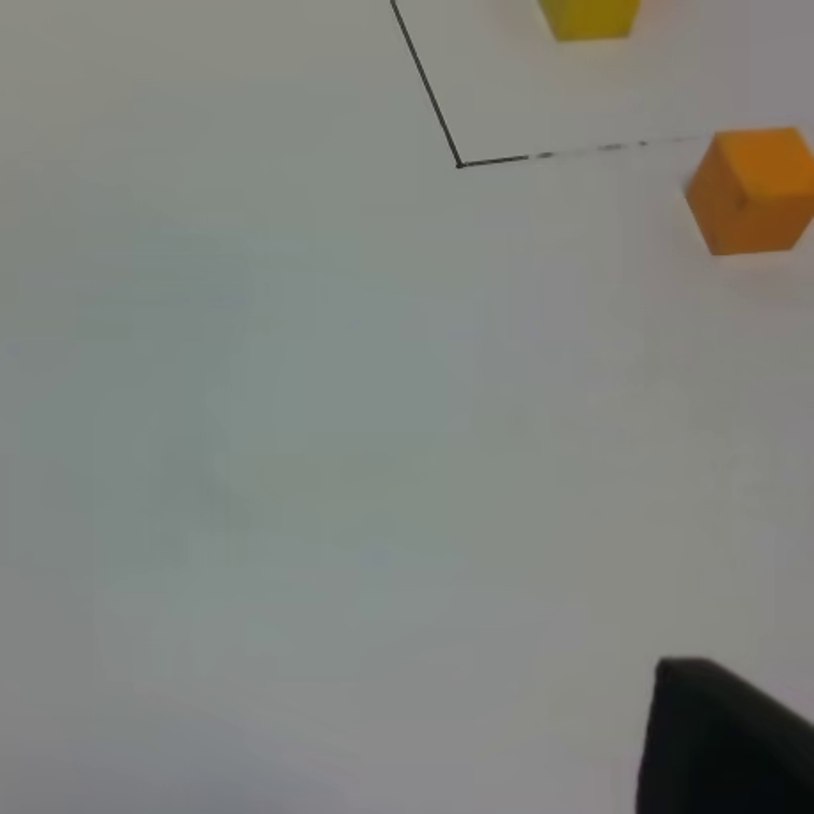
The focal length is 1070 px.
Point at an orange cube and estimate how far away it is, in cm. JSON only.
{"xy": [752, 188], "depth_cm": 47.7}
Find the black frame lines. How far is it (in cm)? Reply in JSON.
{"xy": [424, 80], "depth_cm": 56.6}
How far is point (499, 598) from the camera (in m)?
0.409
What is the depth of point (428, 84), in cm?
56.4
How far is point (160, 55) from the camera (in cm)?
56.8
